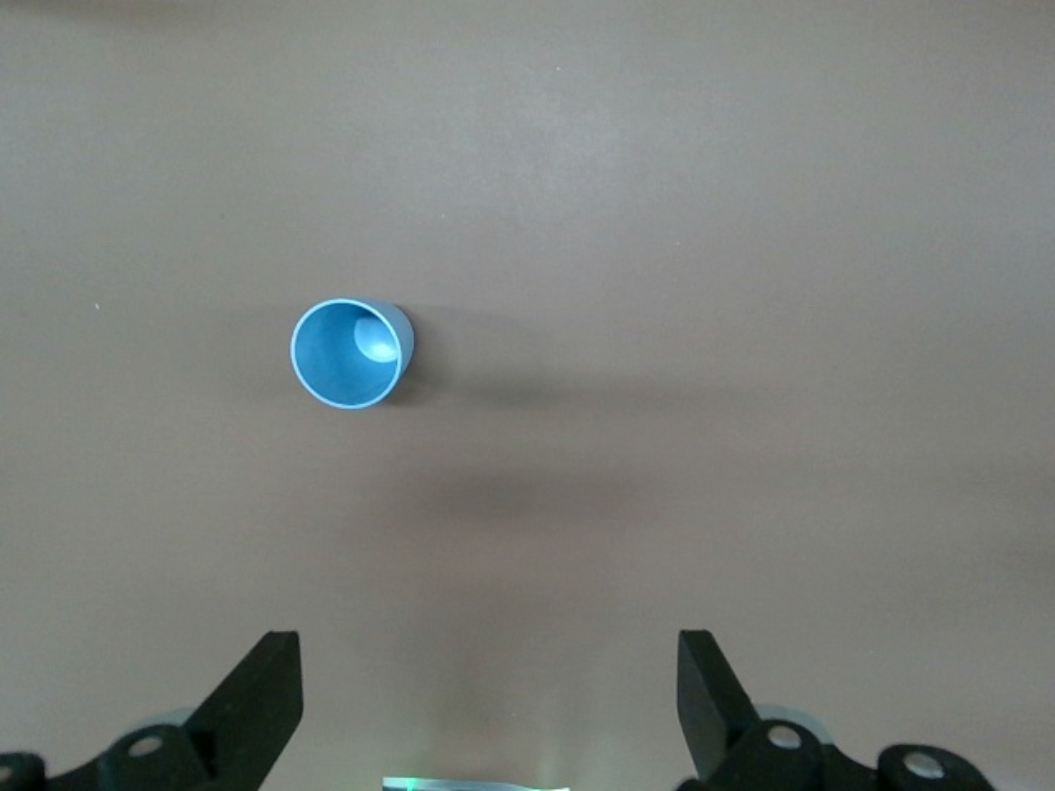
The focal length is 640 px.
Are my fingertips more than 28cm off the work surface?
Yep
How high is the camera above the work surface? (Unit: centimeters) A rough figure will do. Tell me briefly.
The camera is at 54cm.
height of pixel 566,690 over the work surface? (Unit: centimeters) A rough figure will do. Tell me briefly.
Its height is 0cm.
